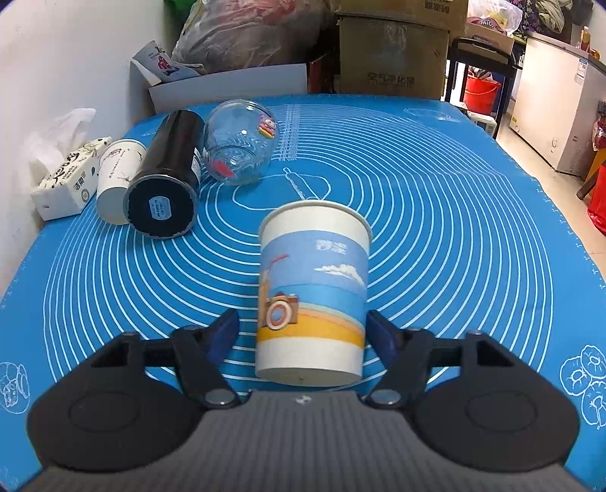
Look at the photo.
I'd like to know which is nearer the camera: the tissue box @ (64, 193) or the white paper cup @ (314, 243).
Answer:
The white paper cup is nearer the lens.
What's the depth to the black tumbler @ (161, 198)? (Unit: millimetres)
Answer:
It's 210 mm away.
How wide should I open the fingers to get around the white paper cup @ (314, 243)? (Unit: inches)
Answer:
Just about 2.1 in.
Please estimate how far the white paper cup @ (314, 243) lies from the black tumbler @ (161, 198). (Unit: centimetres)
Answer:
Roughly 14.7 cm.
